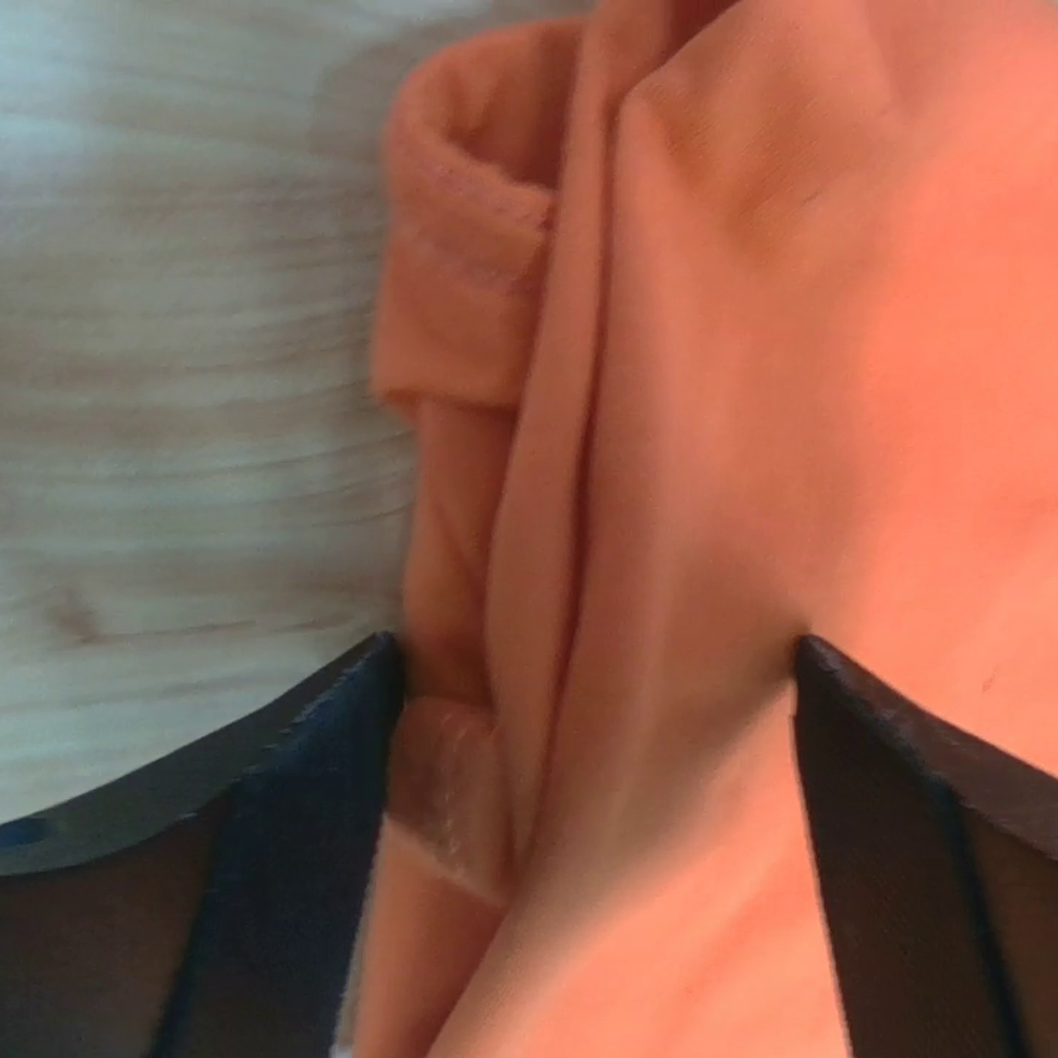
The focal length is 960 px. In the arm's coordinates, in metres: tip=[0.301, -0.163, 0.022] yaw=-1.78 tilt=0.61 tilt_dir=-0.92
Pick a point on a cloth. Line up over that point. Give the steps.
Cloth: pixel (901, 354)
Going straight down, the gripper lands at: (593, 659)
Offset right in the image ≈ 0.042 m
Offset up in the image ≈ 0.047 m
Image right, in the arm's axes = (cos(yaw), sin(yaw)) = (cos(-1.78), sin(-1.78)) = (-0.208, -0.978)
Image up, in the arm's axes = (-sin(yaw), cos(yaw)) = (0.978, -0.208)
Move = offset right × image right + offset up × image up = 0.042 × (-0.208, -0.978) + 0.047 × (0.978, -0.208) = (0.037, -0.051) m
Target = tip + move = (0.301, -0.163) + (0.037, -0.051) = (0.338, -0.214) m
Distance to move = √(0.037² + (-0.051)²) = 0.063 m
Lined up already (within 0.02 m)? 0.063 ≥ 0.02, so no
